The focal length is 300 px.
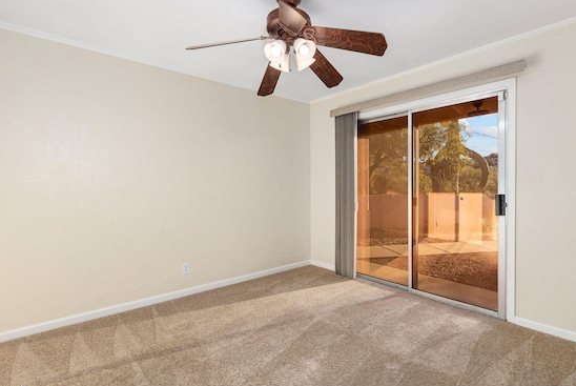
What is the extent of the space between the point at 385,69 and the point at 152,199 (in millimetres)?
2903

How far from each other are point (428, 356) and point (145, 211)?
2890 mm

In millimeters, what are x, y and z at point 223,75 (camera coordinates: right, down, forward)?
(-743, -1367, 3464)

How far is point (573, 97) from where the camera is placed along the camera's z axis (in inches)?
88.2

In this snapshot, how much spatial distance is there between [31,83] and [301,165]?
10.0 feet

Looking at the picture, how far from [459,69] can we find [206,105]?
2768 mm

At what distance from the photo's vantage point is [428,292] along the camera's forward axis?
10.7 ft

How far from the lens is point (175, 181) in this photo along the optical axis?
3.34m

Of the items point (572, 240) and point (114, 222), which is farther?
point (114, 222)

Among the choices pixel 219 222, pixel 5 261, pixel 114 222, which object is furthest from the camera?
pixel 219 222

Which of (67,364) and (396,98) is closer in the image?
(67,364)

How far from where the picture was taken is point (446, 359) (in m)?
2.09

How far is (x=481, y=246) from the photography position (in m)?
2.84

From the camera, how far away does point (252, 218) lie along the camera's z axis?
3.97 metres

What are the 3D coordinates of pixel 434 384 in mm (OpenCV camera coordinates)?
(927, 1206, 1842)

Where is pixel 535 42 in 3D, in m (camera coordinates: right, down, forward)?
(2.12, -1.28, 2.42)

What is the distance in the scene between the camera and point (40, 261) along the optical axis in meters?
2.65

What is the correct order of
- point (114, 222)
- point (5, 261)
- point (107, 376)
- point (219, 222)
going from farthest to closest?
point (219, 222)
point (114, 222)
point (5, 261)
point (107, 376)

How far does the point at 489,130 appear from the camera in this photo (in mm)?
2759

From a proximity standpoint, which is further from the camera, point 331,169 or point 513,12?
point 331,169

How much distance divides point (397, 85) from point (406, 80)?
109 mm

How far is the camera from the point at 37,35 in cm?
258

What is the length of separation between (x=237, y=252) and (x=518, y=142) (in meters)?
3.22
